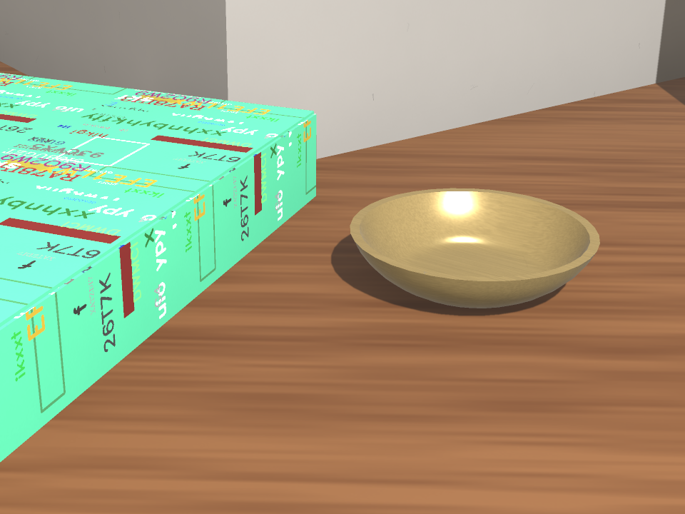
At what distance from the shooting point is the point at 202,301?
0.36 meters

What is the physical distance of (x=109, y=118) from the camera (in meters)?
0.42

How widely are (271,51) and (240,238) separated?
0.336 ft

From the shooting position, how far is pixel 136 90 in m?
0.46

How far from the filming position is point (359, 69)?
48.8 cm

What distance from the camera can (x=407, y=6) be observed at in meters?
0.49

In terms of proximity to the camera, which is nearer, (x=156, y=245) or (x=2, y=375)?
(x=2, y=375)

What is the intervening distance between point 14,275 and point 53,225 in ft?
0.11

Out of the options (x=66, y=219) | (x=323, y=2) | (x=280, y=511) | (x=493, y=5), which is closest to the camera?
(x=280, y=511)

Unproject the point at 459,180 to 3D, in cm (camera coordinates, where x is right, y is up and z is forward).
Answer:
(4.6, 3.0, 46.7)

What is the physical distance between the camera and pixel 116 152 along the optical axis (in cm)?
38.8

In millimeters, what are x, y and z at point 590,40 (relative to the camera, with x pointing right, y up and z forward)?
(120, 105, 570)

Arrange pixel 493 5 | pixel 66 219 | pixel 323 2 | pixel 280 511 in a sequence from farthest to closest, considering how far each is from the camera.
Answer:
1. pixel 493 5
2. pixel 323 2
3. pixel 66 219
4. pixel 280 511

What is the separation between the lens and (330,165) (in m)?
0.48

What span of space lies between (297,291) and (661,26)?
319mm

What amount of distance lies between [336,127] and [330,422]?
21.6 centimetres

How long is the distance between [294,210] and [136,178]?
0.264ft

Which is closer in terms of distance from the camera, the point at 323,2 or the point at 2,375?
the point at 2,375

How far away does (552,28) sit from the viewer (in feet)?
1.81

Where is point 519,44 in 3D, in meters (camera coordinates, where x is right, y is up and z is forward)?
(0.081, 0.098, 0.541)

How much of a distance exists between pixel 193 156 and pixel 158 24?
0.12 m

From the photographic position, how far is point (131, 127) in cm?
41.4

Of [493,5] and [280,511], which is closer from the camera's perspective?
[280,511]
